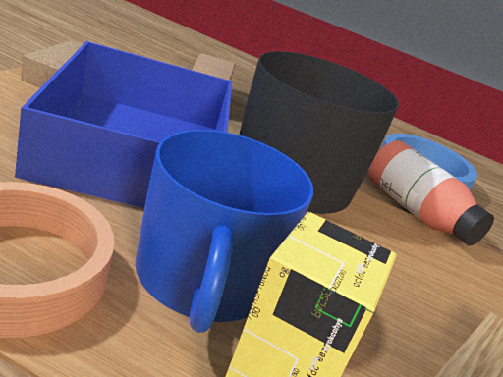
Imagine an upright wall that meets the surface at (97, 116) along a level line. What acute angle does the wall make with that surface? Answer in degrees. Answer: 90 degrees
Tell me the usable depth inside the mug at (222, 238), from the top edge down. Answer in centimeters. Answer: 6.9 cm
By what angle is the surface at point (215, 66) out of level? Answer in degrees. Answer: 0 degrees
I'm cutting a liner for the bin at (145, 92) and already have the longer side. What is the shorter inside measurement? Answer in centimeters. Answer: 12.0 cm
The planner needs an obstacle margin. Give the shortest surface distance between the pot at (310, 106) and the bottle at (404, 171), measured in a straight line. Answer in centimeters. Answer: 1.5 cm
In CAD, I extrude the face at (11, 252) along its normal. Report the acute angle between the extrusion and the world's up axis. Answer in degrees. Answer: 0 degrees
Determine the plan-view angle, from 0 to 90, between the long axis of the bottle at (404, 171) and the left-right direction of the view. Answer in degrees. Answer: 56 degrees
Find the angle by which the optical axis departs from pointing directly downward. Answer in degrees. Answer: 62 degrees
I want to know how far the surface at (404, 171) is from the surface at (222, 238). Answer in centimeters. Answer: 25.3 cm
